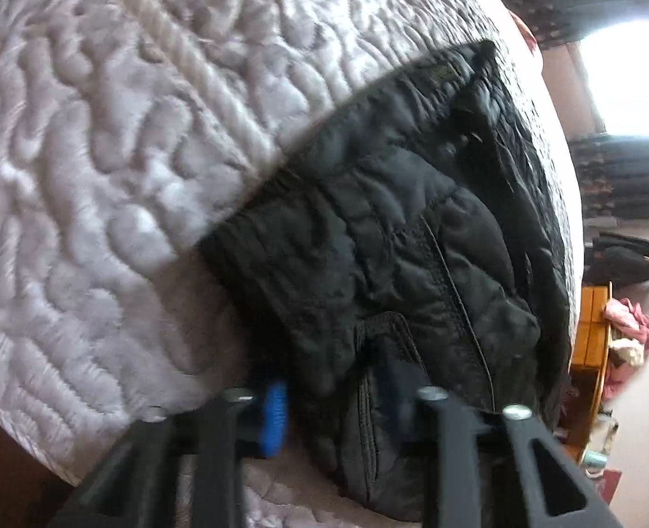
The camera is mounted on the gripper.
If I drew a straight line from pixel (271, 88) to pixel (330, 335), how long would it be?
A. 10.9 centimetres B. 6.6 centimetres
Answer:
A.
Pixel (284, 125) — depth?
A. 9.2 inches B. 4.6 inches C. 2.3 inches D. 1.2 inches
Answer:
B.
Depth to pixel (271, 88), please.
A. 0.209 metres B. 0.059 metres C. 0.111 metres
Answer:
C.
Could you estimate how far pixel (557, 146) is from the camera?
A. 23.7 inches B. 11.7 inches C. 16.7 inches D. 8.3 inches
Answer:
A.
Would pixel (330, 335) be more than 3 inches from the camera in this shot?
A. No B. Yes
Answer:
B.
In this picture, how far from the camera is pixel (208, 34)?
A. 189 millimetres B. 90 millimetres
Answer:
B.
